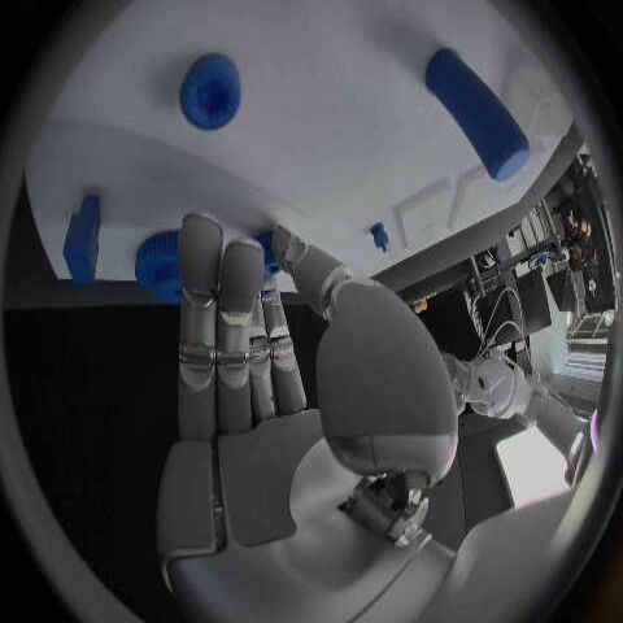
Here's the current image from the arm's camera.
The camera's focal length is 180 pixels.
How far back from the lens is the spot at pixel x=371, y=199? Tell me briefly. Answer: The spot at pixel x=371, y=199 appears at a camera distance of 10.8 cm.
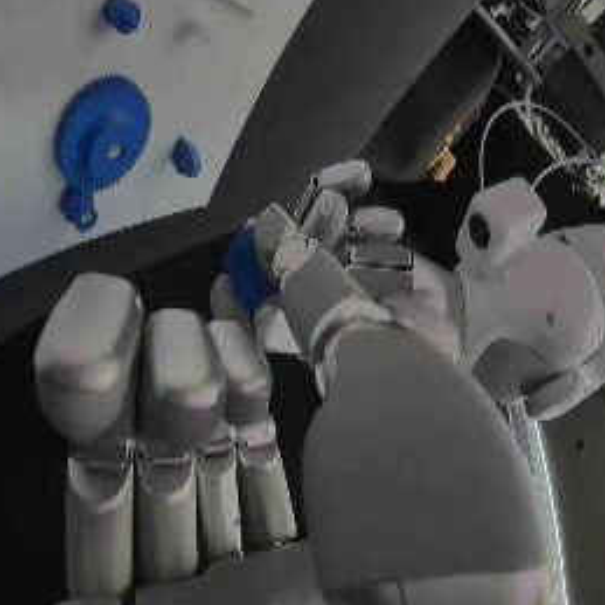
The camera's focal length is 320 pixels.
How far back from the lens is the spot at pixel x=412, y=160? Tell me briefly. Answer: The spot at pixel x=412, y=160 appears at a camera distance of 132.4 cm.
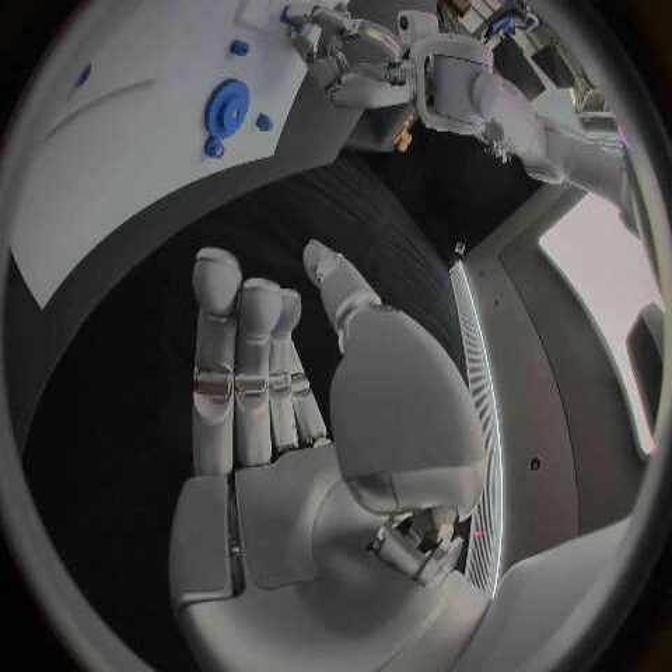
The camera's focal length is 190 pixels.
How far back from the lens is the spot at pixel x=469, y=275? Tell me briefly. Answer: The spot at pixel x=469, y=275 appears at a camera distance of 210.5 cm.
